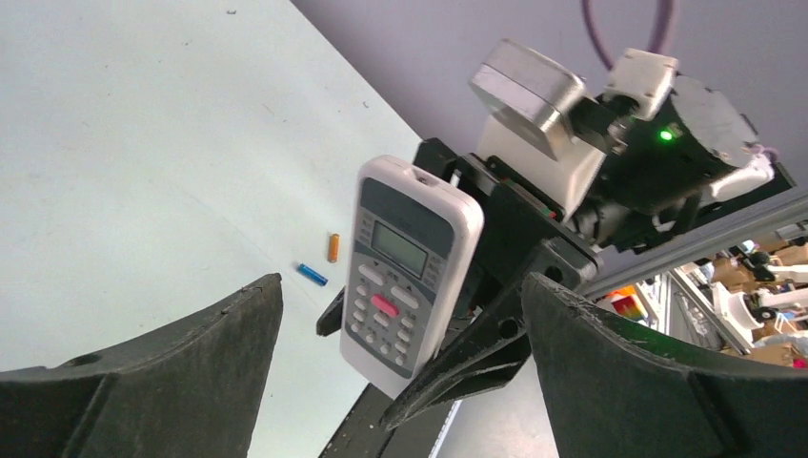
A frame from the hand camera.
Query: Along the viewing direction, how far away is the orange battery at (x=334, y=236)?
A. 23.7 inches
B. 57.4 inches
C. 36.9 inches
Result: A
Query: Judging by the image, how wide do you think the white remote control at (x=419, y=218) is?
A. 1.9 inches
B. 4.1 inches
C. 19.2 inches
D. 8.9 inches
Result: A
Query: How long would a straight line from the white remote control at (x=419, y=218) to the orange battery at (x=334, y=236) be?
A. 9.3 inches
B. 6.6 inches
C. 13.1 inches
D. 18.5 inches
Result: D
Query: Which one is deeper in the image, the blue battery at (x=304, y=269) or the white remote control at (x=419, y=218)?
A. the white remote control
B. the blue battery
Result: B
